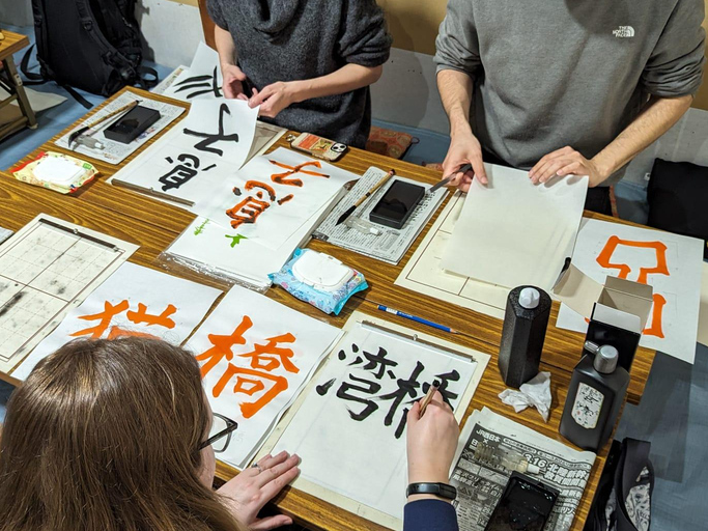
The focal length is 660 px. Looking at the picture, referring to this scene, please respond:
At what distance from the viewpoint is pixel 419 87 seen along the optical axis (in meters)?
2.84

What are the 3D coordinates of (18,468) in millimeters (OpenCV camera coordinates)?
(-399, 241, 785)

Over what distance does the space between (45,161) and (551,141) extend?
127cm

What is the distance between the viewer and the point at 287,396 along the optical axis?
115 centimetres

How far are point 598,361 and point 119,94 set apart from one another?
60.6 inches

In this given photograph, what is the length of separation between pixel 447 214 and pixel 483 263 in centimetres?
19

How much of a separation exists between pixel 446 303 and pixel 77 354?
719mm

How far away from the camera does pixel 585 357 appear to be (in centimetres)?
99

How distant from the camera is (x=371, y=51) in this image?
6.10 feet

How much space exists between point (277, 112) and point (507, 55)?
60 centimetres

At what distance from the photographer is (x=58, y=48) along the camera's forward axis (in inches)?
123

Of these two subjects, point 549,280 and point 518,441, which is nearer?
point 518,441

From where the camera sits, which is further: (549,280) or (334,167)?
(334,167)

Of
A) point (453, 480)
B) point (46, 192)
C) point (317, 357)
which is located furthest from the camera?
point (46, 192)

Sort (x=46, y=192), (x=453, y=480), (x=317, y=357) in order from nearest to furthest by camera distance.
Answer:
(x=453, y=480) → (x=317, y=357) → (x=46, y=192)

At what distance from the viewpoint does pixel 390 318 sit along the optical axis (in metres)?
1.29

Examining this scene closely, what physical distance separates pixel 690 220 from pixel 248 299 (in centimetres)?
172

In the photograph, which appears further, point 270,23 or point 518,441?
point 270,23

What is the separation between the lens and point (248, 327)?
1.27m

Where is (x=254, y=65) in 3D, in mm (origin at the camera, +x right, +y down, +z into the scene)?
(-294, -589, 1948)

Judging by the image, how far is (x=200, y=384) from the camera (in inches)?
35.0

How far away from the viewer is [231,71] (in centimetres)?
192

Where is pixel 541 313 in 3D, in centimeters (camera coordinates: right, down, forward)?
(30, 8, 105)
